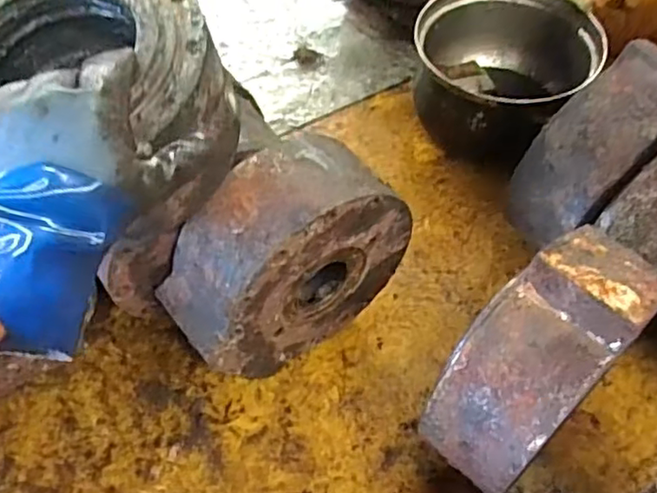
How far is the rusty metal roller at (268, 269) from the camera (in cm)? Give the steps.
Edges: (191, 346), (369, 168)
Physical size ≈ 25.0 cm
Size in pixels = √((369 − 191)² + (346 − 168)²) = 252 px
Focal length ≈ 630 px
Depth = focal length × physical size ÷ size in pixels = 630 × 25.0 ÷ 252 = 62.5 cm
